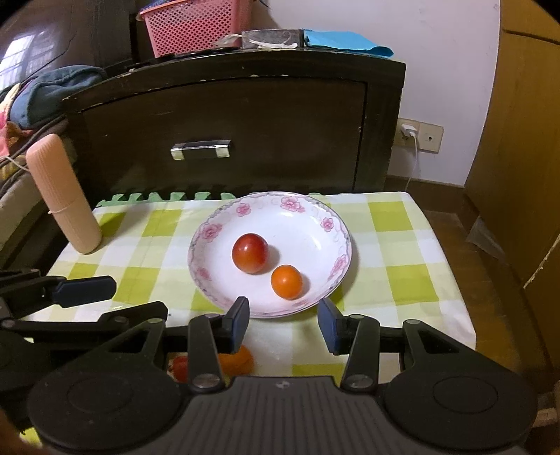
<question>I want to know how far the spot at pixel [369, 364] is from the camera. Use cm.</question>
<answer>6.5 centimeters</answer>
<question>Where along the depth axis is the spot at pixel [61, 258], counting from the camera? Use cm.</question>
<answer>32.1 centimeters</answer>
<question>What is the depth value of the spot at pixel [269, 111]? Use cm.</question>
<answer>31.7 centimeters</answer>
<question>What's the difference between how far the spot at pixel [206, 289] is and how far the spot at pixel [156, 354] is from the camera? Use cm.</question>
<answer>18.9 centimeters</answer>
